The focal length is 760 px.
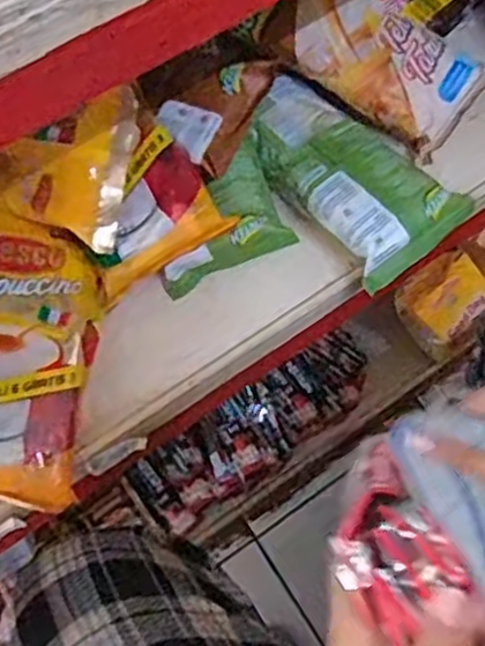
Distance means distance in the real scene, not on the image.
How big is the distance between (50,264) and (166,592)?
0.900ft

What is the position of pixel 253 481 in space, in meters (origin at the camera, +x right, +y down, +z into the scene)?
(0.016, 0.196, 0.974)

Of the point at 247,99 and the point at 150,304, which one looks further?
the point at 150,304

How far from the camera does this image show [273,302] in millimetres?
671

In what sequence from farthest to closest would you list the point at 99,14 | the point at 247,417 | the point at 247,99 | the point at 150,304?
the point at 247,417
the point at 150,304
the point at 247,99
the point at 99,14

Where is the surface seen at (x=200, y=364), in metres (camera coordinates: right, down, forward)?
(-0.035, 0.034, 0.654)

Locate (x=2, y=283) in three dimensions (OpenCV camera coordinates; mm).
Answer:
(-187, -32, 618)

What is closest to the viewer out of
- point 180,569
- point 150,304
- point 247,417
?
point 180,569

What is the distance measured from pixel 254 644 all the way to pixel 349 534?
266 mm

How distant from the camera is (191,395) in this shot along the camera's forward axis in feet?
2.10

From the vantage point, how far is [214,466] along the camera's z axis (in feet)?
3.16

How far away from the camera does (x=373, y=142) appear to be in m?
0.67

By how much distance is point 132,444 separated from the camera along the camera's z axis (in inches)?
25.53

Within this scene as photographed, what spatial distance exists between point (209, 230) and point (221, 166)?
0.05 metres

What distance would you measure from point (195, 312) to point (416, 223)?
208 millimetres

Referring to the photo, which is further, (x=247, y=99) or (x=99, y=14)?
(x=247, y=99)

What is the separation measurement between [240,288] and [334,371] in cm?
38.9

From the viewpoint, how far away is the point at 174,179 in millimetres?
606

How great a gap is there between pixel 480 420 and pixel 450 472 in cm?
3.4

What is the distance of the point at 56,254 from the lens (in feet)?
2.11

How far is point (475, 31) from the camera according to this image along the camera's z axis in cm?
75.4

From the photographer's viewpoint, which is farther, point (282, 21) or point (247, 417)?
point (247, 417)

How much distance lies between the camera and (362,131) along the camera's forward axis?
0.68m
